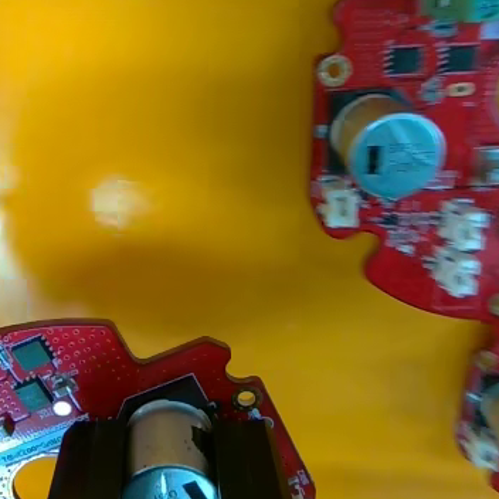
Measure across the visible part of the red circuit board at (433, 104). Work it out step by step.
Actual size ~ 3.6 cm
Edges: (315, 104), (498, 104)
Size in pixels = 498 - 315 = 183 px
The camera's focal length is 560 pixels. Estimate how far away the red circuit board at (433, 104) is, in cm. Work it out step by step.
Distance = focal length * actual size / size in pixels = 560 * 3.6 / 183 = 11.0 cm
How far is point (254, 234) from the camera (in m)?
0.136
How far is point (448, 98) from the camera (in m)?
0.109
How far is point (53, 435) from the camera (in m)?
0.110
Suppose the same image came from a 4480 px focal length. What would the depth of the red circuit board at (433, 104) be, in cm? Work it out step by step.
Distance = focal length * actual size / size in pixels = 4480 * 3.6 / 183 = 88.1 cm
